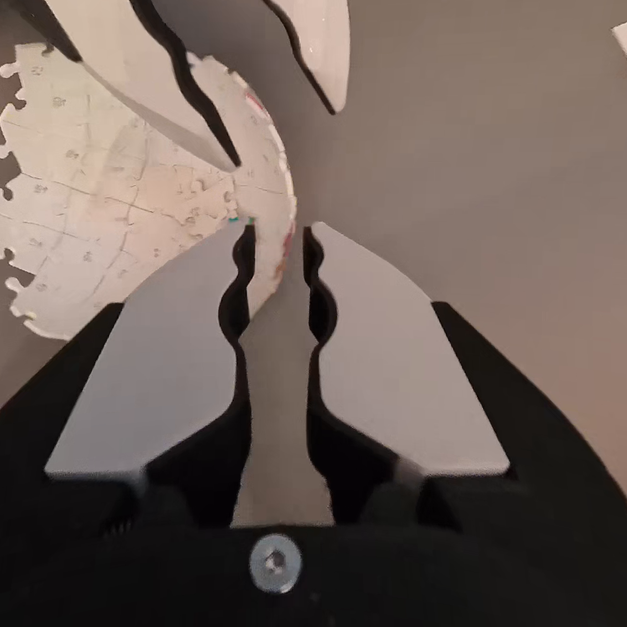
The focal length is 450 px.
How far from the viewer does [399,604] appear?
53mm

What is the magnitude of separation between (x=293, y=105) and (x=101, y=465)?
0.21m

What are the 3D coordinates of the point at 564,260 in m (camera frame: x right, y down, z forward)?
(0.105, -0.025, 0.194)

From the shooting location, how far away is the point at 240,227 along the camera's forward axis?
0.12m

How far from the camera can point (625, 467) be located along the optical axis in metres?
0.19

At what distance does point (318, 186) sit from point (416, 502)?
0.18 m

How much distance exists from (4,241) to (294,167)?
138mm

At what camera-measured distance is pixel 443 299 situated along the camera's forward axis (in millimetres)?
203

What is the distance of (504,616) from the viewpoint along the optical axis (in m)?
0.05

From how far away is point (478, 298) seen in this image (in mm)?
200

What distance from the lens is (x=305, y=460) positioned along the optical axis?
21.2cm

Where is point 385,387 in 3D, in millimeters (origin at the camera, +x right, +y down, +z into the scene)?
(12, 11, 80)

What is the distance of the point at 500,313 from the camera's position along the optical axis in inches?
7.79

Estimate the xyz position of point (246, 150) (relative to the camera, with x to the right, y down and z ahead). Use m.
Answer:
(-0.027, -0.065, 0.166)

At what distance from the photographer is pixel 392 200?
0.21m
